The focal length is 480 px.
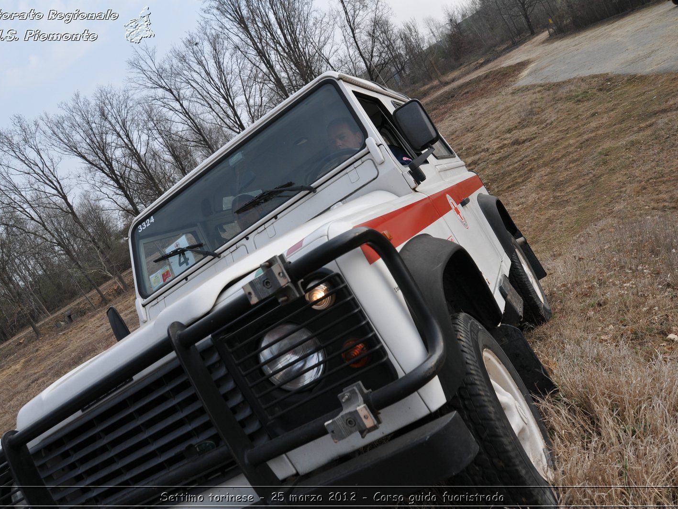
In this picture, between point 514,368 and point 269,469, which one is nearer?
point 269,469

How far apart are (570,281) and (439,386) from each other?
4.29 meters

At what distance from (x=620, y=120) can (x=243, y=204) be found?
1224 centimetres

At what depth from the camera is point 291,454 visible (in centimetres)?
167

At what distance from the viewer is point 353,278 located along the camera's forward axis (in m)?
1.63

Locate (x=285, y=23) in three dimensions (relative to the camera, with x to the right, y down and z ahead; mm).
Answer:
(-2801, -12050, 25184)

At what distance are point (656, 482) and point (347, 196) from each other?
192 centimetres

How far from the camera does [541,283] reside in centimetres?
596

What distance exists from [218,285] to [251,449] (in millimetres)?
588

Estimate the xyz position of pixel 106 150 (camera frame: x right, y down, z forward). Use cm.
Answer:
(-1324, -593, 2743)

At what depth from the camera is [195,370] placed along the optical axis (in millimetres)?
1587

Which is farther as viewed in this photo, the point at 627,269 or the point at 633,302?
the point at 627,269

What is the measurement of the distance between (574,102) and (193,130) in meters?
19.9

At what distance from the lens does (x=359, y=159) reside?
2849 mm

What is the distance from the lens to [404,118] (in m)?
2.99

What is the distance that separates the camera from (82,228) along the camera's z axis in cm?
2764

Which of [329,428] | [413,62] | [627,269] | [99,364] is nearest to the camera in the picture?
[329,428]

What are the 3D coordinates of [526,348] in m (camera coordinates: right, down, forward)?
(1.09, 0.55, 2.81)

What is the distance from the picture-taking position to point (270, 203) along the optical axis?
2987 millimetres

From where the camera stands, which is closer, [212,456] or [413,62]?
[212,456]

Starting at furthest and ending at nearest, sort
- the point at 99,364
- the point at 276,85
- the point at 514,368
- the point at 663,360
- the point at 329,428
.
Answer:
the point at 276,85, the point at 663,360, the point at 514,368, the point at 99,364, the point at 329,428

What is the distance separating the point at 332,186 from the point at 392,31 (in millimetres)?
37236

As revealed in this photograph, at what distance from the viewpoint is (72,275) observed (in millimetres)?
28987
